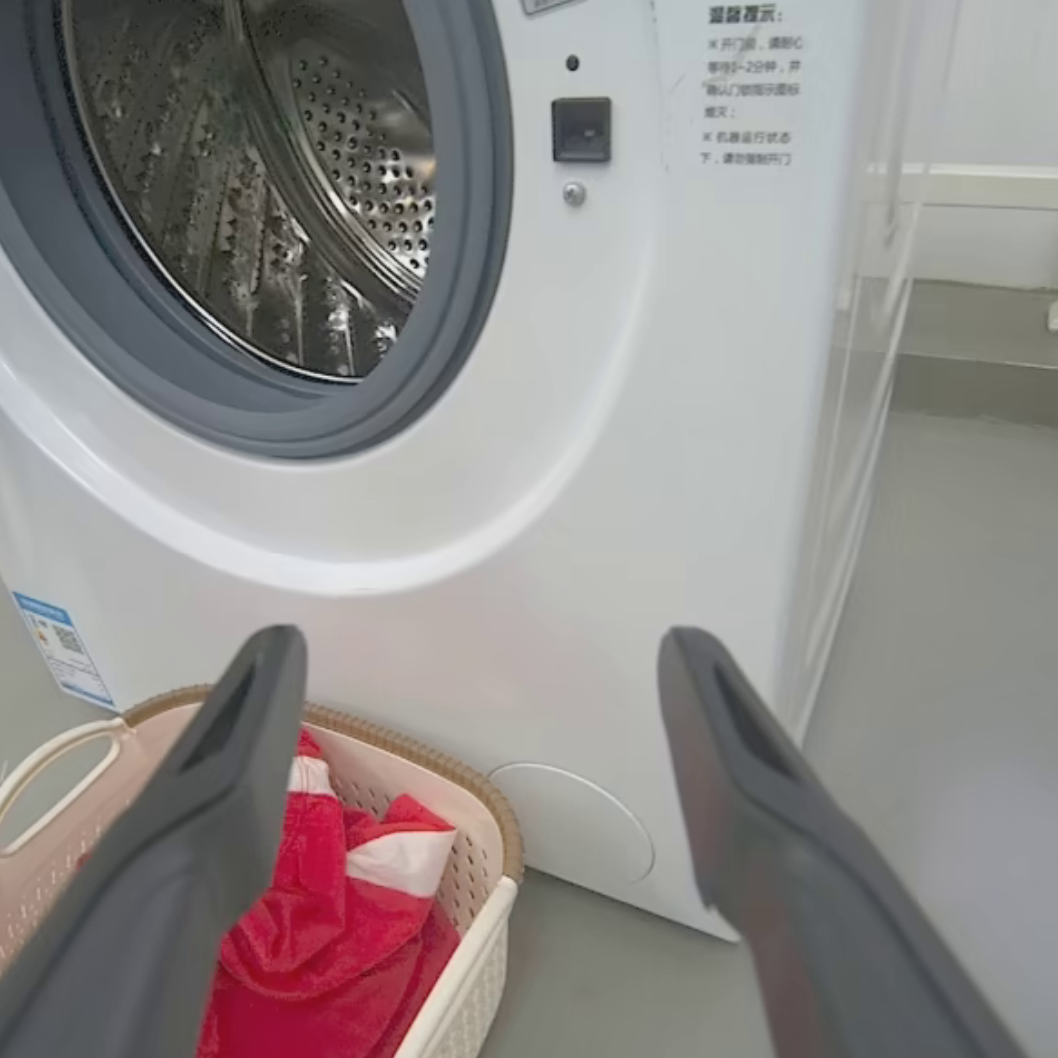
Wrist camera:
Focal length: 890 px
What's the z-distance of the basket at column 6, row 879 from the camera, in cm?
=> 53 centimeters
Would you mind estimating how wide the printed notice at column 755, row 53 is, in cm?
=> 3 centimeters
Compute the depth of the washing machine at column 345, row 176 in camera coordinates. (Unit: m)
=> 0.84 meters
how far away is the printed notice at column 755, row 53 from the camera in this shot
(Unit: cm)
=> 28 centimeters
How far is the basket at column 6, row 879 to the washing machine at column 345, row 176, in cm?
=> 66 centimeters
